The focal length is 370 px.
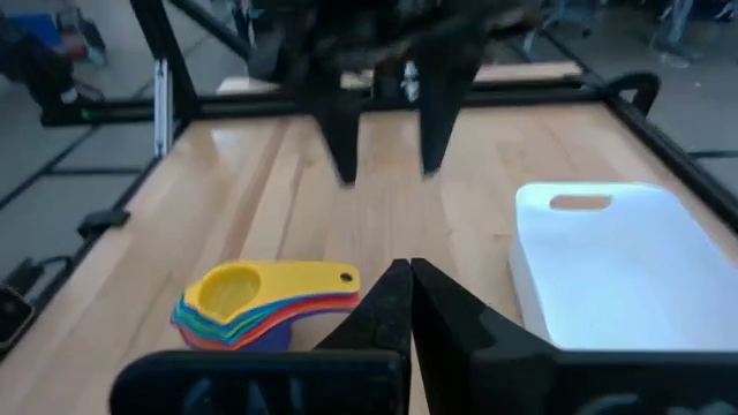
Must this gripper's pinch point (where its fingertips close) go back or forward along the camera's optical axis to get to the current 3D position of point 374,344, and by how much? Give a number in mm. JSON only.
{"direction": "back", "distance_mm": 50}

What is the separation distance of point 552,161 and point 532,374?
0.527 meters

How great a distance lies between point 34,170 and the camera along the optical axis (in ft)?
6.862

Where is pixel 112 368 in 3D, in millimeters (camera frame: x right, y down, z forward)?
(-219, 135, 314)

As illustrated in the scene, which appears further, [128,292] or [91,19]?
[91,19]

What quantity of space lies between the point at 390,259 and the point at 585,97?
47.4 centimetres

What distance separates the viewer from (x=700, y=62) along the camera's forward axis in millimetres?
2568

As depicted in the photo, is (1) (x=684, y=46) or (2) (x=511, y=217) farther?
(1) (x=684, y=46)

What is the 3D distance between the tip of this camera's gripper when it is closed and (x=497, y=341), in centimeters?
5.0

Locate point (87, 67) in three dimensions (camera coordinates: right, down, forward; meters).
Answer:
(-2.439, -1.219, 3.184)

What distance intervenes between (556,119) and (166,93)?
0.620 meters

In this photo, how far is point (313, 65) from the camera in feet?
0.746

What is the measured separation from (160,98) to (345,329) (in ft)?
2.114

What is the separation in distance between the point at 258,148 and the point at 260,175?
7.5 centimetres

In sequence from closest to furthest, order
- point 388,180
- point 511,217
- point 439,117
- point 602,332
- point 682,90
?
point 439,117 < point 602,332 < point 511,217 < point 388,180 < point 682,90

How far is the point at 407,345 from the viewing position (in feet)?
0.200

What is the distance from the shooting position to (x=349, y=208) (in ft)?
1.496

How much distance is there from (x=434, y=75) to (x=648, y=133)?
1.579 feet

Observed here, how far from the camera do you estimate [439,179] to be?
0.491m

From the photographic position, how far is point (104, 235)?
17.44 inches

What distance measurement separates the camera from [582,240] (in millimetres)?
378

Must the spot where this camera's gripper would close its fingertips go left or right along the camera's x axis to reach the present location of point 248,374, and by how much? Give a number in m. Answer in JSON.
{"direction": "left", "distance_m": 0.022}

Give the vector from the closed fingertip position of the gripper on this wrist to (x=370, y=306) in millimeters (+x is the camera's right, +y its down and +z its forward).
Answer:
(-10, 1, -35)

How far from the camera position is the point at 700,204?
43.0cm

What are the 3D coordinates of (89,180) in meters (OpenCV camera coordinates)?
(-1.495, -0.152, 1.969)

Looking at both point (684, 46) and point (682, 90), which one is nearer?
point (682, 90)

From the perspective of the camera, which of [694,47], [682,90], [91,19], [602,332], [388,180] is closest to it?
[602,332]
